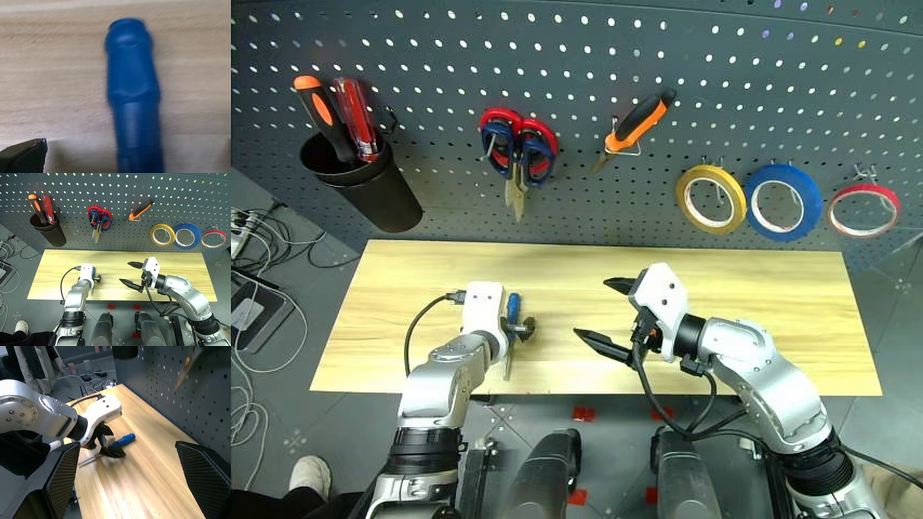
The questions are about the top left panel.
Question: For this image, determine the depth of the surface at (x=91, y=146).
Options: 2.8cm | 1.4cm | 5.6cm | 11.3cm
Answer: 11.3cm

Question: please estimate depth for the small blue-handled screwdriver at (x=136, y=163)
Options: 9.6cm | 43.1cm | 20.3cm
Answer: 9.6cm

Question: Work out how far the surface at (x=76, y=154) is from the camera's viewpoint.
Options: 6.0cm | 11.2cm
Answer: 11.2cm

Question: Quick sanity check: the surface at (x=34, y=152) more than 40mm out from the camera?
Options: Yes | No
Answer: Yes

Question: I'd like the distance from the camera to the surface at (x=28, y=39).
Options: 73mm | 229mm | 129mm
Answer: 129mm

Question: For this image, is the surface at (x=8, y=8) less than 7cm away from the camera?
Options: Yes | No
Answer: No

